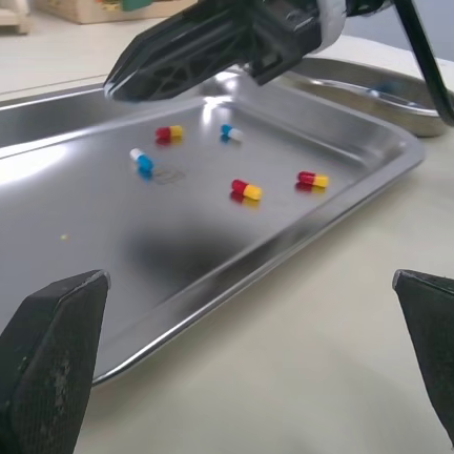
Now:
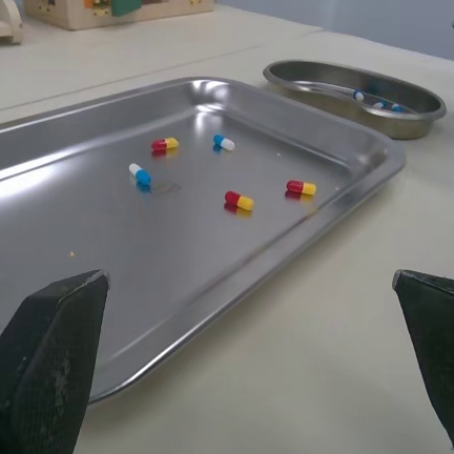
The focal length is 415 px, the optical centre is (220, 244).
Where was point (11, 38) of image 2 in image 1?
[17, 27]
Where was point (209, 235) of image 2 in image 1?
[213, 224]
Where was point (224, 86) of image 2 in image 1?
[234, 78]
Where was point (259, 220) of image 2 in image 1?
[266, 209]
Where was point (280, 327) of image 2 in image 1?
[287, 321]
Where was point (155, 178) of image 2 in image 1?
[157, 163]
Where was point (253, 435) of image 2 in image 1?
[255, 440]
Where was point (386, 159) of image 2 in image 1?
[403, 152]
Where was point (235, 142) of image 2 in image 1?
[244, 132]
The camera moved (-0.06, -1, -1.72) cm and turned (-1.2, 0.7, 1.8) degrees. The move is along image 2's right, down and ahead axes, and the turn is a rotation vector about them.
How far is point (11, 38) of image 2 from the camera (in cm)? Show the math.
In image 1: (17, 27)
Lens distortion: too large to triangulate
Depth ≈ 48.6 cm
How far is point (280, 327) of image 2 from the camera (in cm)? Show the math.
In image 1: (287, 321)
Lens distortion: small
With the camera's turn undone = (287, 321) rotated by (1.2, -0.7, -1.8) degrees = (284, 310)
Disparity in y = 310 − 327 = -17 px
Pixels from centre = 310 − 244 = 66 px
Depth = (focal length × move down − pixels from centre × move ahead) ÷ disparity = (415 × (-1) − 66 × (-1.72)) ÷ (-17) = (-415 − (-113.52)) ÷ (-17) = -301.48 ÷ (-17) = 17.7 cm
